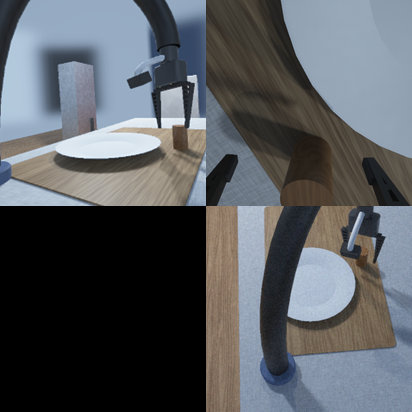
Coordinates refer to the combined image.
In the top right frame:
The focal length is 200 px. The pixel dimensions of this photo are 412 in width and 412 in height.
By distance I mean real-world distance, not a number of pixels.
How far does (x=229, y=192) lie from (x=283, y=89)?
0.129m

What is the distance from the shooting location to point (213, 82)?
162mm

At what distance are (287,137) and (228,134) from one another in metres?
0.056

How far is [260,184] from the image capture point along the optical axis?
197 mm

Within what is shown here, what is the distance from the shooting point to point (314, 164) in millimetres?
134

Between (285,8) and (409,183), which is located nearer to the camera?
(285,8)

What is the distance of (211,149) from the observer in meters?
0.189

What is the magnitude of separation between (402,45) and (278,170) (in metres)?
0.147

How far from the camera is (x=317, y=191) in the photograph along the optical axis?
4.76 inches

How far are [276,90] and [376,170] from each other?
0.309 ft

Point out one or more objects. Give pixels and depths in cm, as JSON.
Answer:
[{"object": "cylinder", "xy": [309, 174], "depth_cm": 12.3}]

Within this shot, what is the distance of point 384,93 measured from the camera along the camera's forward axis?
14.2 cm

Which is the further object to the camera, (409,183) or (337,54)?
(409,183)

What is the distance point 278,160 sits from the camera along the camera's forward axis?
7.16 inches

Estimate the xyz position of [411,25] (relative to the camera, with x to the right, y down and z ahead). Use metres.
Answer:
(0.068, -0.052, 0.132)

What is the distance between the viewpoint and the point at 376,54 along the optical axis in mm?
138

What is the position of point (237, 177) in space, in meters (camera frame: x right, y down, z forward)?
(-0.071, 0.074, 0.197)
